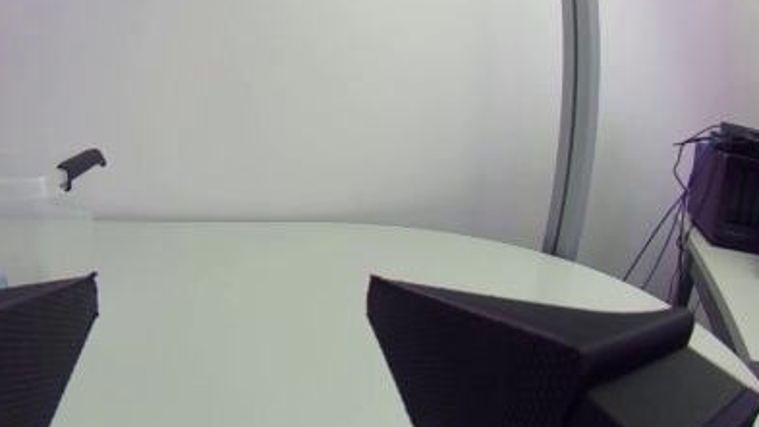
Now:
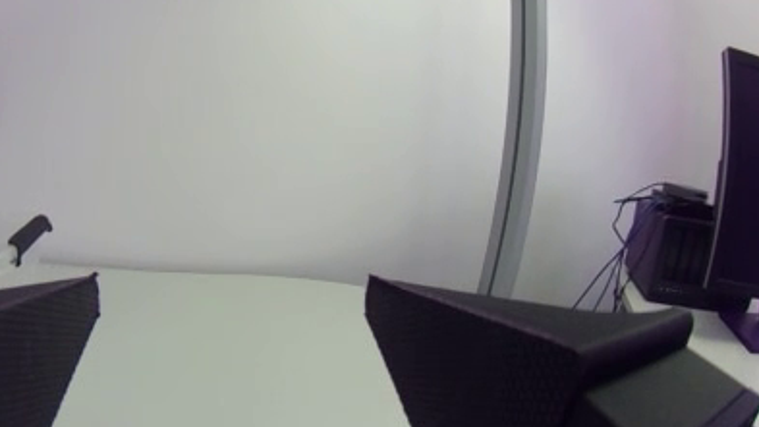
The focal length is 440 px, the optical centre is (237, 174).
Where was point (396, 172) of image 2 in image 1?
[456, 113]
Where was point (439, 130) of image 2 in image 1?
[495, 68]
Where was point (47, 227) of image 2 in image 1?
[100, 160]
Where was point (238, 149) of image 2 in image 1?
[294, 92]
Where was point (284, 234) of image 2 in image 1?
[346, 179]
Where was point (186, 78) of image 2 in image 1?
[237, 22]
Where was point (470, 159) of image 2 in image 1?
[528, 99]
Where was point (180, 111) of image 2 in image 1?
[233, 56]
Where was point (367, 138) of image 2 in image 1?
[424, 77]
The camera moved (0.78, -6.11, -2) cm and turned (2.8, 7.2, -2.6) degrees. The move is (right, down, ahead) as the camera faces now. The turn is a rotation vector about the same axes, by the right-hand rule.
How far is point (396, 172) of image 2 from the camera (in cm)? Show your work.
In image 1: (456, 113)
Lens distortion: too large to triangulate
Depth ≈ 85.4 cm
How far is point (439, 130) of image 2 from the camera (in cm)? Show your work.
In image 1: (495, 68)
Lens distortion: too large to triangulate
Depth ≈ 85.0 cm
